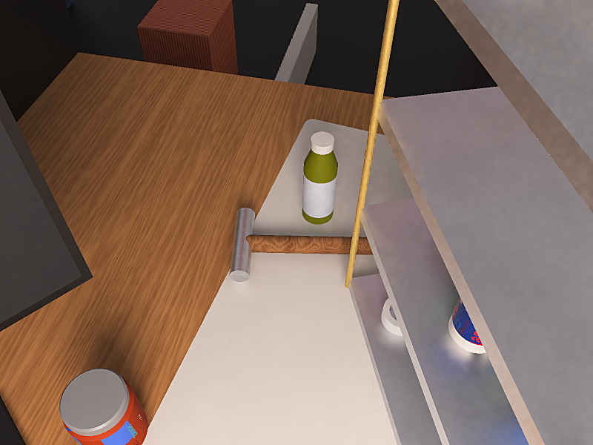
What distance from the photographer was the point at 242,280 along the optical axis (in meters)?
0.70

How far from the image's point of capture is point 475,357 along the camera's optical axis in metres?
0.47

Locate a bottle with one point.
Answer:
(319, 179)

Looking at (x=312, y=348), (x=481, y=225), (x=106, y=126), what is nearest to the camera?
(x=481, y=225)

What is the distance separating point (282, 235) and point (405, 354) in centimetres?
23.0

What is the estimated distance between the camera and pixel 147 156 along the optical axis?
0.86 meters

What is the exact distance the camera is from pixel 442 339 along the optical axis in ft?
1.57

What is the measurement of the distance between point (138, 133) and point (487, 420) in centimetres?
70.7

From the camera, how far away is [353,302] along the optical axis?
68.4cm

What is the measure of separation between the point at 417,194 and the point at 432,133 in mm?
67

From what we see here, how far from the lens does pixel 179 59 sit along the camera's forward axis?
5.993 feet

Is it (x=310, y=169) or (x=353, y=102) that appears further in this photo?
(x=353, y=102)

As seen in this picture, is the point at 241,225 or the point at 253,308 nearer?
the point at 253,308

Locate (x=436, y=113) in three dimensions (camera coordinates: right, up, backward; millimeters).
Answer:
(124, 96, -463)

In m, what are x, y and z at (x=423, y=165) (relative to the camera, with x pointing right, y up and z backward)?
(0.102, 0.045, -0.420)

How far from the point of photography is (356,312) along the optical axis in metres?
0.68

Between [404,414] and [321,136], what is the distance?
0.35 meters

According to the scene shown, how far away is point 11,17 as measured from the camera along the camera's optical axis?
2.817 feet
